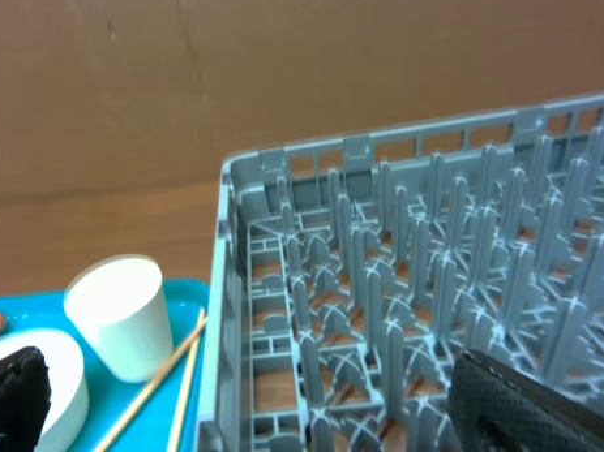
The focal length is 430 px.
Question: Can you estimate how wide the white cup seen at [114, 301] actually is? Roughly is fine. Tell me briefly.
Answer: About 69 mm, judging by the image.

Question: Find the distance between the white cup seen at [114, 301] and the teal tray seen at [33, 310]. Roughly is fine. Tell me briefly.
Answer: 187 mm

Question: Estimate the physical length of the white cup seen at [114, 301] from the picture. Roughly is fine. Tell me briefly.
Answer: 100 mm end to end.

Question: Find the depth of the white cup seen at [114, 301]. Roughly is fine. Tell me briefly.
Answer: Approximately 336 mm.

